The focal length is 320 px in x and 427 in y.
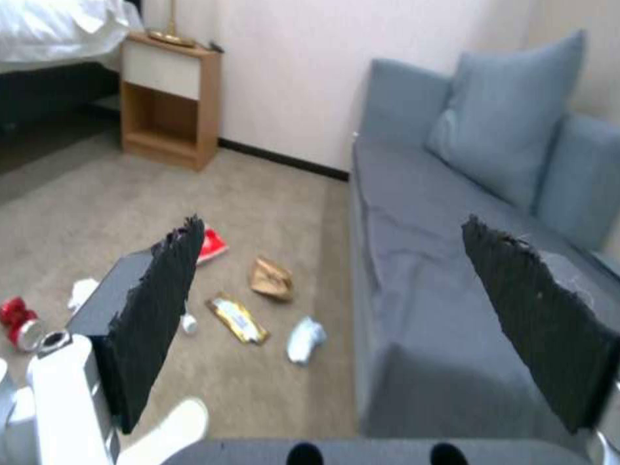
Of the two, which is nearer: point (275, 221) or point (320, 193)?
point (275, 221)

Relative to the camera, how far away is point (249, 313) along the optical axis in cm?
96.6

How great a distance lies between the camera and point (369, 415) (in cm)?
55.3

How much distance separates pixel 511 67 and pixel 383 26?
67.7cm

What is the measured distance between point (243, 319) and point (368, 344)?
0.435 m

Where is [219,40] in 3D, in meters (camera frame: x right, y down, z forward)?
(-0.507, -0.807, 1.788)

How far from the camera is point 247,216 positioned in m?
1.410

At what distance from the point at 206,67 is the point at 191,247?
5.340 feet

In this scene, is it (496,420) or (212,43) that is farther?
(212,43)

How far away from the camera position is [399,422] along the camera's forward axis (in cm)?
54.8

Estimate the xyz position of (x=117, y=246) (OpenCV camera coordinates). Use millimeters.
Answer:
(-641, 36, 1058)

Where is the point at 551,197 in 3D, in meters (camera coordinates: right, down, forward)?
(0.858, -0.094, 1.129)

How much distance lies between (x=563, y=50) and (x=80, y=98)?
193.9cm

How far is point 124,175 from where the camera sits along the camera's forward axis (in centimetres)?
144.1

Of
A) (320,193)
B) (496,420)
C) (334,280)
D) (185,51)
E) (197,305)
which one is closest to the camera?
(496,420)

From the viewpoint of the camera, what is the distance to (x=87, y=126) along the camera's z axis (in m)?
1.761

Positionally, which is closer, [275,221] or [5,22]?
[5,22]

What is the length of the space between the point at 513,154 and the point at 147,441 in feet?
4.442

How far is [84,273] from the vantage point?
934mm

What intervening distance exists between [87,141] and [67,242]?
790 mm

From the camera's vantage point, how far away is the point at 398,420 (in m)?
0.547

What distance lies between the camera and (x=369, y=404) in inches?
21.68

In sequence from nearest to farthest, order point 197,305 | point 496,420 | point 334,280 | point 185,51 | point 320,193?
point 496,420 → point 197,305 → point 334,280 → point 185,51 → point 320,193
